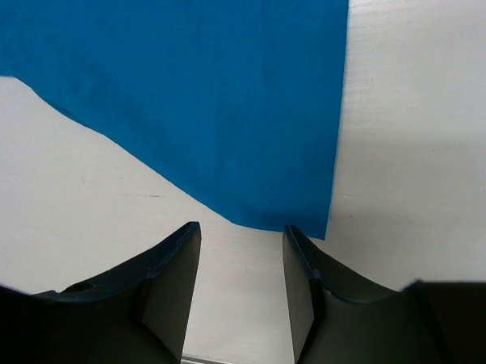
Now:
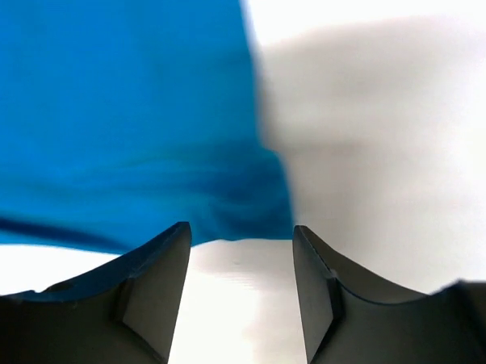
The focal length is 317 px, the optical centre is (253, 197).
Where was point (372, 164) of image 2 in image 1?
[429, 148]
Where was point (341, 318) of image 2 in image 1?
on the gripper
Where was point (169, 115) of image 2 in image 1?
[267, 82]
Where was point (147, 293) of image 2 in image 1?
on the gripper
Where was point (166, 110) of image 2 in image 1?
[266, 77]
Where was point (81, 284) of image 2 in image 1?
on the gripper
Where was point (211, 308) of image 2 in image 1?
[253, 280]
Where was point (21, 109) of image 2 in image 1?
[155, 63]
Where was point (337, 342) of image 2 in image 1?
on the gripper
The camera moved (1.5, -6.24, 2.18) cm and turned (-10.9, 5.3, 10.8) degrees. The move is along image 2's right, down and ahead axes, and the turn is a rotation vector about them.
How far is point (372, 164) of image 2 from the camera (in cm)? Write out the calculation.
Match in image 1: (429, 148)
Lens distortion: small
With the camera's turn undone = (429, 148) rotated by (10.9, -5.3, -10.8) degrees = (383, 57)
Disparity in y = 57 - 164 = -107 px
Pixels from centre = 57 - 197 = -140 px
Depth = (focal length * move down - pixels from centre * move ahead) / disparity = (317 * (-6.24) - (-140) * 2.18) / (-107) = (-1978.08 - (-305.2)) / (-107) = -1672.88 / (-107) = 15.6 cm
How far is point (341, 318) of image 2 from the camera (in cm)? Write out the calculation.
Match in image 1: it moves with the camera, so can't triangulate
Estimated depth: about 7.2 cm
